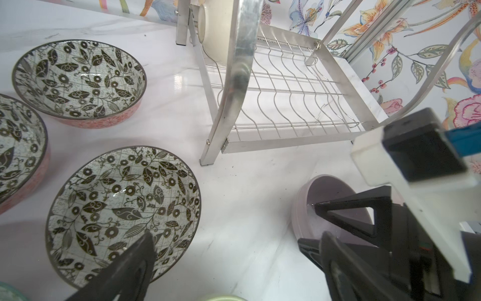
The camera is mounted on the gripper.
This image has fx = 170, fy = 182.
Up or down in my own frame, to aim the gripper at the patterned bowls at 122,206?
down
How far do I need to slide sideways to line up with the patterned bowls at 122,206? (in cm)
left: 13
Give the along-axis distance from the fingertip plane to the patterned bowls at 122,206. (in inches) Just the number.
3
